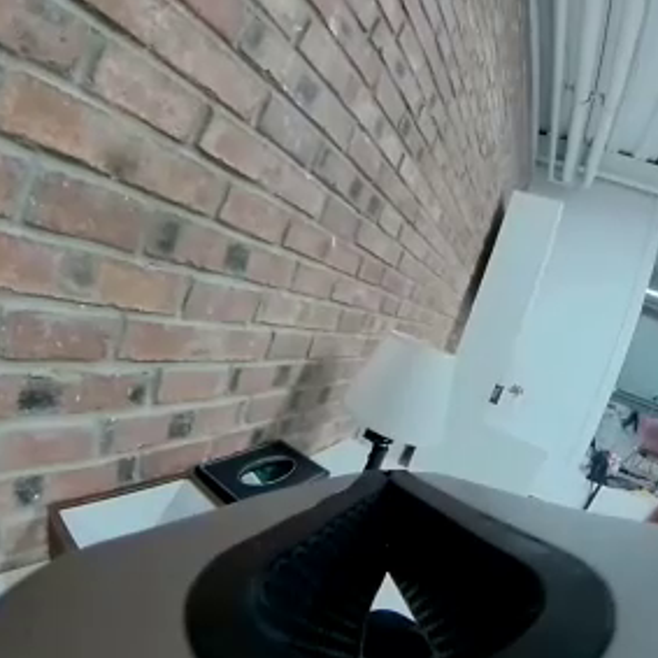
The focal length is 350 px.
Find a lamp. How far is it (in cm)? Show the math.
Location: (398, 394)
Endpoints: (348, 394), (446, 414)
Span in pixels = sqrt((446 - 348)^2 + (414 - 394)^2) = 100 px
Actual span: about 19.0 cm
Distance from the camera = focal length * actual span / span in pixels = 350 * 19.0 / 100 = 66.5 cm
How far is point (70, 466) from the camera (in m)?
0.28
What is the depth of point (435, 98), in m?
0.76
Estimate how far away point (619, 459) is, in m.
2.50
